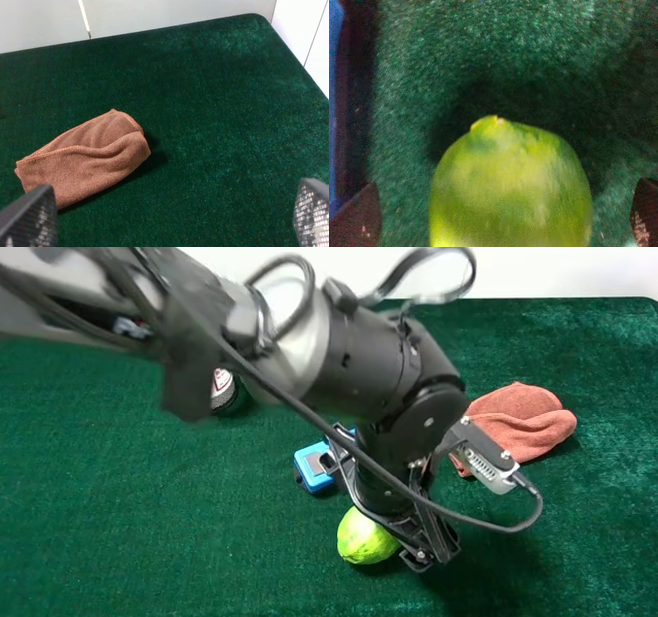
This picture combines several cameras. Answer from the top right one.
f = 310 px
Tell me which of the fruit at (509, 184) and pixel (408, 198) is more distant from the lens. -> Pixel (408, 198).
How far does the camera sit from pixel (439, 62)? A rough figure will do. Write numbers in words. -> One hundred thirty-nine millimetres.
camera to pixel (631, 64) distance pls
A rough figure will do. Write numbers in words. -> One hundred thirty-six millimetres.
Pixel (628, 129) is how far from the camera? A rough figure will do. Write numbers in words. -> One hundred forty-five millimetres.
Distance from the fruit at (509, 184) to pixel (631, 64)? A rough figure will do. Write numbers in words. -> Eighty millimetres.
